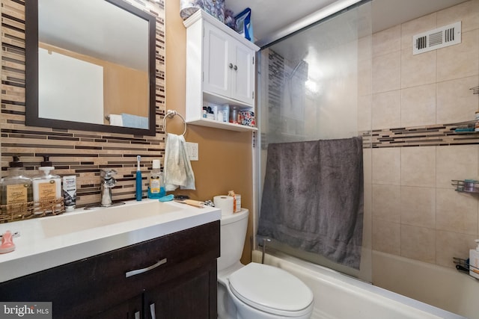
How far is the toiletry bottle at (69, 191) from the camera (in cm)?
84.9
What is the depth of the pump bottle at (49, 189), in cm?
78.5
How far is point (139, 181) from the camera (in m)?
1.069
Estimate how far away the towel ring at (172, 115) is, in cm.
123.6
